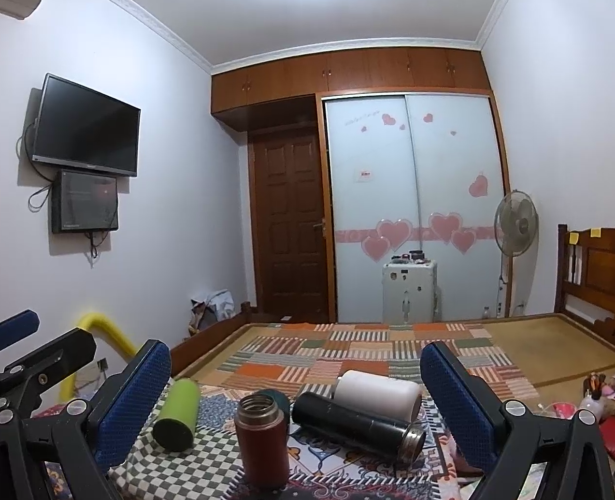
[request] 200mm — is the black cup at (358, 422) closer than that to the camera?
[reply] no
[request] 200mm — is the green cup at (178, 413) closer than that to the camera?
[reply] no
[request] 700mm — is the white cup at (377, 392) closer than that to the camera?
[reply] yes
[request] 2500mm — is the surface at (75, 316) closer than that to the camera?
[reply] yes
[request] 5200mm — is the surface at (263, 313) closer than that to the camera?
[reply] yes
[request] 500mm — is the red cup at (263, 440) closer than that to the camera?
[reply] yes
